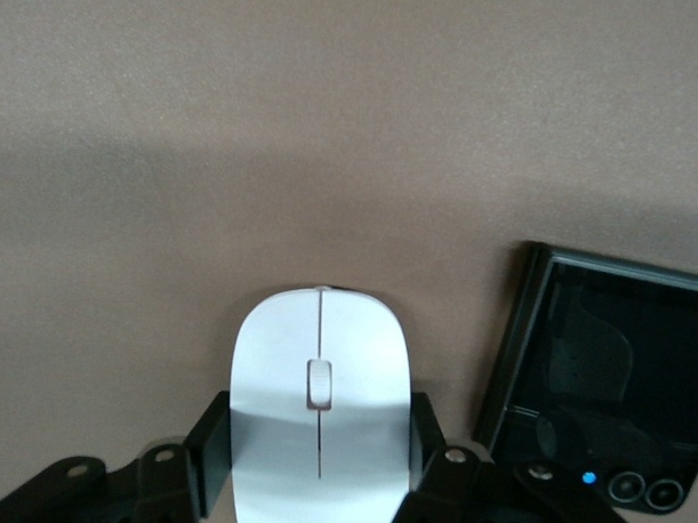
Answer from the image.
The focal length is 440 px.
1. Roughly how far is the surface at (463, 385) from the surface at (214, 469) in the actual scene?
85 millimetres.
2. What's the z-distance of the white mouse from the camera? (Use "can't see it" if it's out of view.)
139 millimetres.
3. Is it the surface at (556, 300) or the surface at (23, 459) that's farther from the camera?
The surface at (23, 459).
